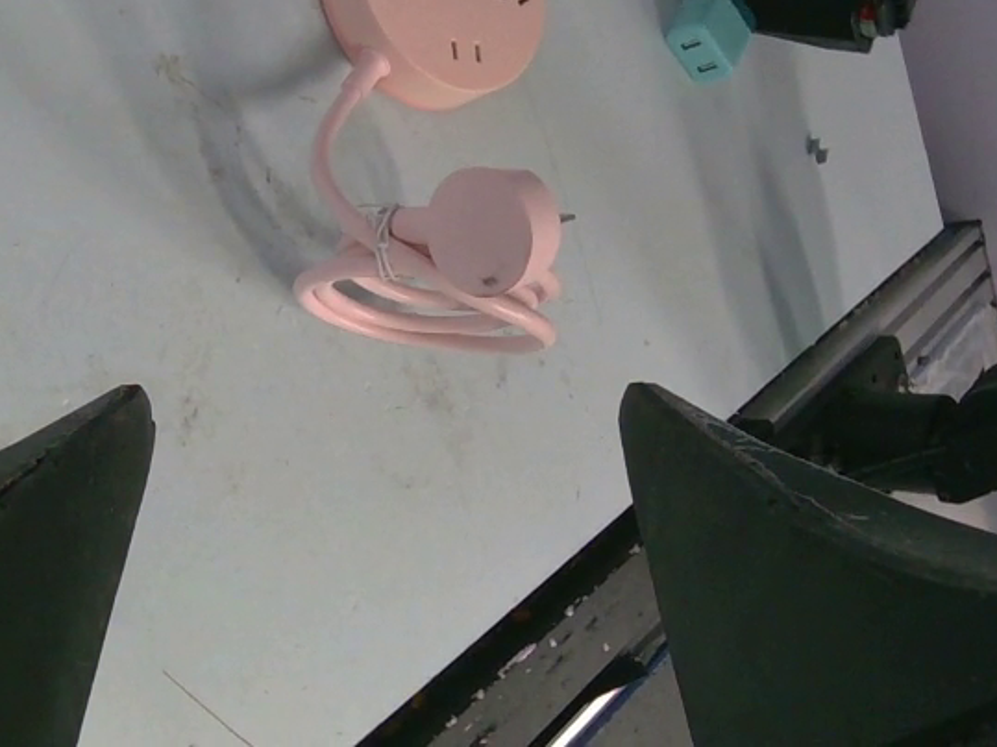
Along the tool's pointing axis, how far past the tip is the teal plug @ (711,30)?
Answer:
Looks like 31.8 centimeters.
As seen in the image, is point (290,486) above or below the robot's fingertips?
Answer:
In the image, point (290,486) is below the robot's fingertips.
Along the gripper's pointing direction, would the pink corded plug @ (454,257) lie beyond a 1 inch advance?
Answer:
yep
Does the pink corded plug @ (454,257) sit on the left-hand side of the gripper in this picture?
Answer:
nope
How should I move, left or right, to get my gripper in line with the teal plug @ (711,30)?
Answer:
The answer is right.
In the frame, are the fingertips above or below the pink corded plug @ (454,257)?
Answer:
The fingertips appear below the pink corded plug @ (454,257) in the frame.
